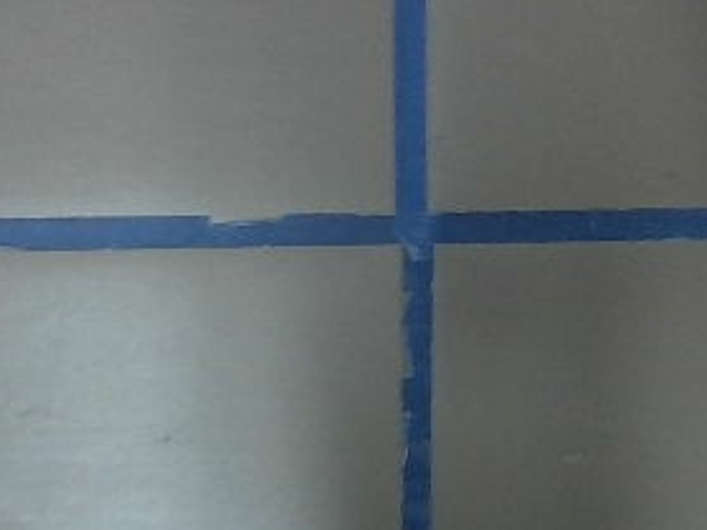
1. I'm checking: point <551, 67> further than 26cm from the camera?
Yes
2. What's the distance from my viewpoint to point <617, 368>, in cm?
37.0cm from the camera.
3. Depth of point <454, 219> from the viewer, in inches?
14.4in or so.
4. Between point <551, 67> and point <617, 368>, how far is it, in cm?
9.7cm or so.
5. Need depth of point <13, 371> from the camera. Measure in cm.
It's roughly 37.2cm from the lens.
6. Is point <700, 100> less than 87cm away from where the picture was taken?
Yes
